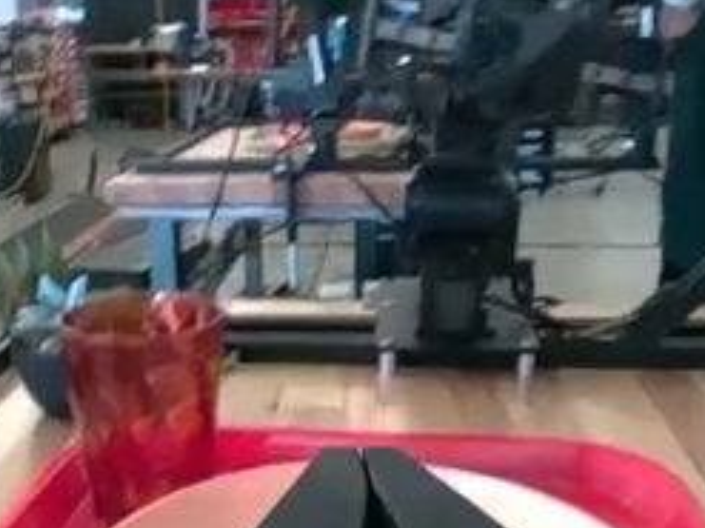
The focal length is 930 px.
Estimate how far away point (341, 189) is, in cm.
170.3
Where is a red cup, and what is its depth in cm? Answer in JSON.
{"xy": [141, 338], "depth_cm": 47.4}
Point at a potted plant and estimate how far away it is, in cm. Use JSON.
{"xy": [32, 289], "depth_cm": 62.6}
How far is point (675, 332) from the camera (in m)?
0.75
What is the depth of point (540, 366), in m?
0.74
